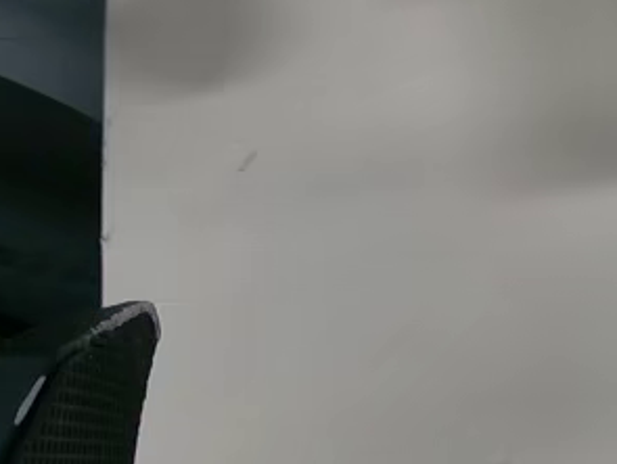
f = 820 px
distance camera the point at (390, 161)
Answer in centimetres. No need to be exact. Around 24 centimetres
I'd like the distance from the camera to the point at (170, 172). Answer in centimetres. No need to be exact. Around 25 centimetres
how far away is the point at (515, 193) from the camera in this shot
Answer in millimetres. Around 234 millimetres
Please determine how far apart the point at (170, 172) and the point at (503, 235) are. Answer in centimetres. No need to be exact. Around 10 centimetres
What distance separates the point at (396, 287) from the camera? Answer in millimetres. Around 225 millimetres
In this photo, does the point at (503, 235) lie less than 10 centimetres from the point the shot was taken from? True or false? False
